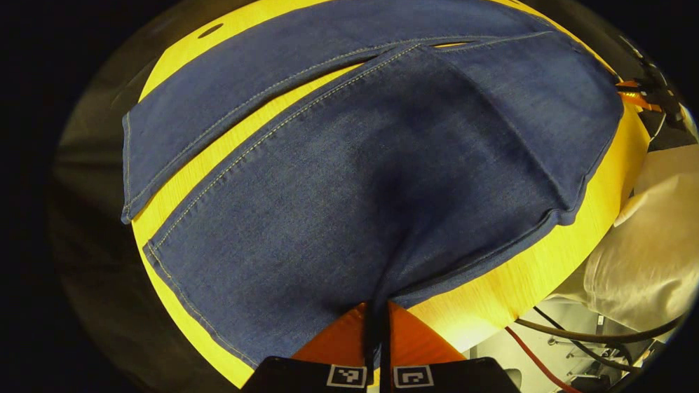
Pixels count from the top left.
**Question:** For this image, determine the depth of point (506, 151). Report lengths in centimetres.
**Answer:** approximately 12.3 centimetres

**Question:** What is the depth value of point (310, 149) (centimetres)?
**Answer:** approximately 13.9 centimetres

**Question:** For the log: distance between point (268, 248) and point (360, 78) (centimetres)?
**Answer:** approximately 14.8 centimetres

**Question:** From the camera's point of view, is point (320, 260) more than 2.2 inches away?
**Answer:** yes

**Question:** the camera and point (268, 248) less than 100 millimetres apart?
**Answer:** no

